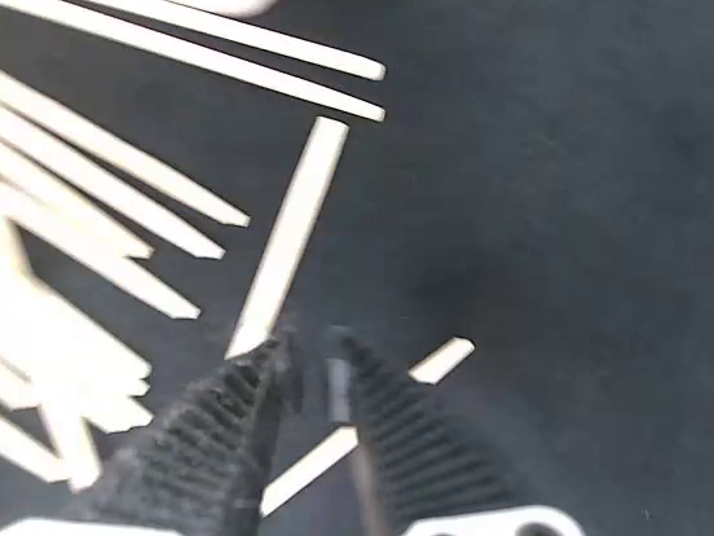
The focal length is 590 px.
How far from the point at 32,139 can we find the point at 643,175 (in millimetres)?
215

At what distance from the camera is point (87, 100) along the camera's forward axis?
0.628 feet

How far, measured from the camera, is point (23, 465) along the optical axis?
19.4cm

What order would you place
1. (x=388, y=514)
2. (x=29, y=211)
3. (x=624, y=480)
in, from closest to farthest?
(x=388, y=514) → (x=29, y=211) → (x=624, y=480)

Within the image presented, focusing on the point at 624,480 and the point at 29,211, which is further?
the point at 624,480

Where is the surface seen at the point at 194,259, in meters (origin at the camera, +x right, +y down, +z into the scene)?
(-0.056, -0.003, 0.199)

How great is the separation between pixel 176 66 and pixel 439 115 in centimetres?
9.2

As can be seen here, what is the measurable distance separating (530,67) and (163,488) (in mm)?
188

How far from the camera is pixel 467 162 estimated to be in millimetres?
213

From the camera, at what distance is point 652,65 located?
8.69 inches

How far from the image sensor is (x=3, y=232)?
0.190 meters

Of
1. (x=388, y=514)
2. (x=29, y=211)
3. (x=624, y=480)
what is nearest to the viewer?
(x=388, y=514)

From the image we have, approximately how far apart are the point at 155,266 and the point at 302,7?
0.101m

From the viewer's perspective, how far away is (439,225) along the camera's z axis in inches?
8.37

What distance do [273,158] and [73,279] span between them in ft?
0.258

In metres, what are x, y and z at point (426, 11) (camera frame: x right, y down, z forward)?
(0.024, -0.090, 0.207)

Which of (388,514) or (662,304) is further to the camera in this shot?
(662,304)

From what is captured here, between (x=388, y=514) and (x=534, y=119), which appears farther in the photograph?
(x=534, y=119)

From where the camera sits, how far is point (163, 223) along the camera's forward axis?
0.647ft

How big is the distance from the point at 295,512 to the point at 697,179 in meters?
0.193

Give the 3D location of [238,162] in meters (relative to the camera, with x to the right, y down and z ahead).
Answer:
(-0.041, -0.036, 0.200)

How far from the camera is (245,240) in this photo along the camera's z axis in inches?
7.95

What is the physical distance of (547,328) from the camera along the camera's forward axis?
22.1 centimetres
